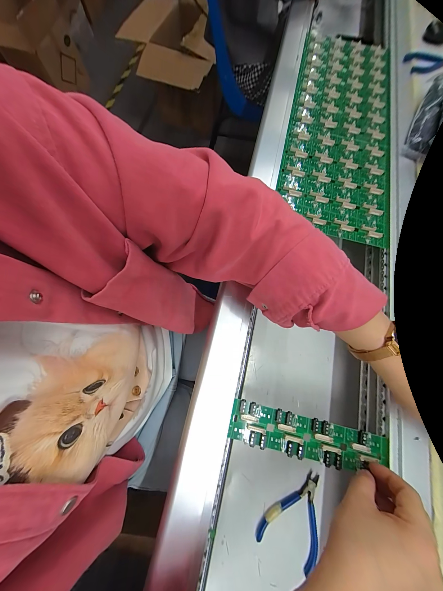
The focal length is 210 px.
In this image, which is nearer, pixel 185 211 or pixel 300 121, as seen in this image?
pixel 185 211

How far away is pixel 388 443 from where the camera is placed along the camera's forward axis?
0.795 ft

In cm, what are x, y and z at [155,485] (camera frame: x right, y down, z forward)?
(-12.0, 34.5, 38.0)

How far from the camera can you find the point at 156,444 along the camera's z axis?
1.194 feet

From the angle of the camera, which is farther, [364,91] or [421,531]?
[364,91]

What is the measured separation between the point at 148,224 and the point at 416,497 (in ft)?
1.056

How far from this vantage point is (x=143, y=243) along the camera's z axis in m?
0.176

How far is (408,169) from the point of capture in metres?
0.357

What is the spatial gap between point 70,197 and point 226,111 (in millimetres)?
1085

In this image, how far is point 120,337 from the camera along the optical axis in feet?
0.698

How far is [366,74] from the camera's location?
0.430 metres

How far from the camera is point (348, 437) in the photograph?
0.242 metres

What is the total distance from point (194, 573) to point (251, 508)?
0.449 ft

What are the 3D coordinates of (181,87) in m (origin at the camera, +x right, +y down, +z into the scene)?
(-0.205, -1.073, 1.080)

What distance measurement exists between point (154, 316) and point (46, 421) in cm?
12.2

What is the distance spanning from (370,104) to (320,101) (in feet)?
0.325

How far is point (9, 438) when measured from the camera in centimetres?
15.0

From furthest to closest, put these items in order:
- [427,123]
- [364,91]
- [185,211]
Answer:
[364,91] → [427,123] → [185,211]

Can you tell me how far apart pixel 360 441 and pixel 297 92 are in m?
0.588

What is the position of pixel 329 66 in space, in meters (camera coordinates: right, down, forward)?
(0.221, -0.468, 0.428)

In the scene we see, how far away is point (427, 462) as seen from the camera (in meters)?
0.228

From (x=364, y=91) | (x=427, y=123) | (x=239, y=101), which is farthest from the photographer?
(x=239, y=101)

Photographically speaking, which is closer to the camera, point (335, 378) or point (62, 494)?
point (62, 494)
